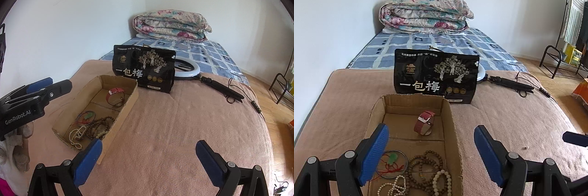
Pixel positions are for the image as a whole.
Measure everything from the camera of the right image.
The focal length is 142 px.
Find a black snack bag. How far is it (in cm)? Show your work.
Position in the image: (436, 80)
Edges: (393, 70), (476, 80)
Size in the image = √((476 - 393)² + (80 - 70)²) = 84 px
Physical size ≈ 23.4 cm
Depth = focal length · physical size / size in the image = 142 · 23.4 / 84 = 39.6 cm
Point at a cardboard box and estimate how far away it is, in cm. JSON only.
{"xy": [451, 128], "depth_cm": 28.4}
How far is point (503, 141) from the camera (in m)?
0.32
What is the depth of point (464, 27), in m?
1.06
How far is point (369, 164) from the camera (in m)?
0.07
